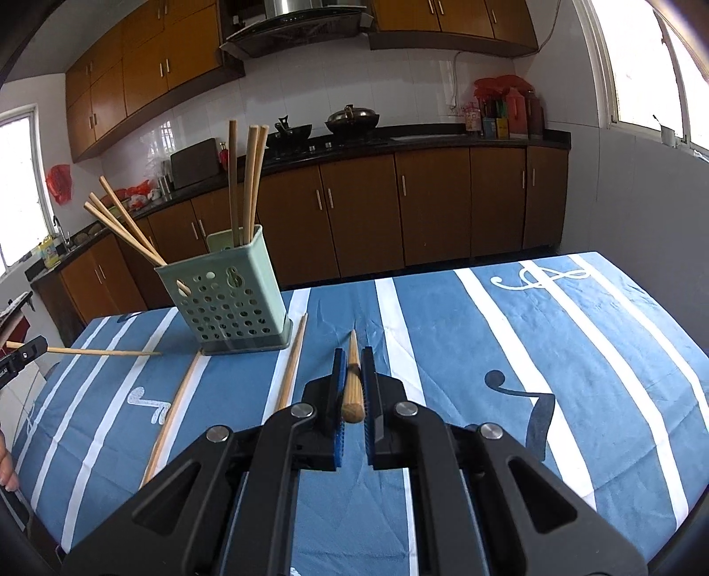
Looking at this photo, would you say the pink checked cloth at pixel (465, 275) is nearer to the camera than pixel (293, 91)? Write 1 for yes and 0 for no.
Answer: I can't spot any pink checked cloth.
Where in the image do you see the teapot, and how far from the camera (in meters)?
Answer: I can't answer that: there isn't a teapot in the photo.
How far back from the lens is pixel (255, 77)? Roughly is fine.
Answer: 1.4 metres
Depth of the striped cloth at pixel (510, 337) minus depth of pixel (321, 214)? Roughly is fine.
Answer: -1.1 metres
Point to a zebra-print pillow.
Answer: The camera can't see the zebra-print pillow from here.
